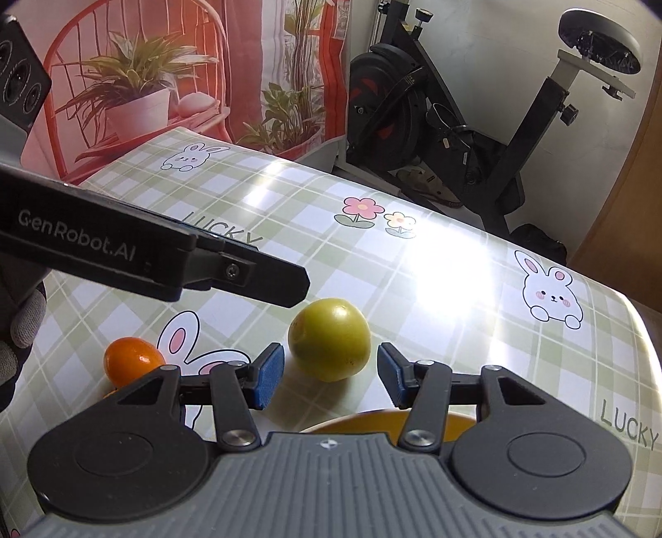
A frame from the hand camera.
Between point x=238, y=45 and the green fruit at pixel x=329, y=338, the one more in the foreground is the green fruit at pixel x=329, y=338.
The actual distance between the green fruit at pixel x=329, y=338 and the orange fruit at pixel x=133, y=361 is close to 11.3 cm.
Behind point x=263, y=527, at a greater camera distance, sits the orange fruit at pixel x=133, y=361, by 11.1 cm.
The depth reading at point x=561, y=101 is 46.7 cm.
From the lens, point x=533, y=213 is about 94.0 cm away.
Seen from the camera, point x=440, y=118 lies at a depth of 59.7 cm.
